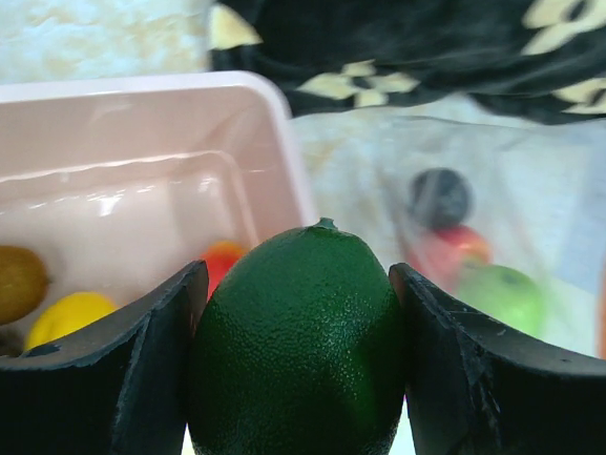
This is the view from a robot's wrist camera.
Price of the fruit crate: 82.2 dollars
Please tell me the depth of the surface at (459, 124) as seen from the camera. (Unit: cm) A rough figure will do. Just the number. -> 54
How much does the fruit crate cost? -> 82.2 dollars
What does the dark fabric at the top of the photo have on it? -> It has cream-coloured patches scattered over a dark background.
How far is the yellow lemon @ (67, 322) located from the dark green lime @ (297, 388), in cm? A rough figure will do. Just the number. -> 25
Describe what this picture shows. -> A black gripper holds a shiny dark green object above a pale bin and a clear bag, both with colourful round items in them.
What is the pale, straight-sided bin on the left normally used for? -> Holding or storing things
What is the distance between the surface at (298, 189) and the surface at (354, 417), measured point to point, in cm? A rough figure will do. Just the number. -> 19
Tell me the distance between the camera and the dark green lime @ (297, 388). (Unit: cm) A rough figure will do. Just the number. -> 9
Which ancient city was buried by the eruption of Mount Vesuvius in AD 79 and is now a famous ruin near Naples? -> Pompeii
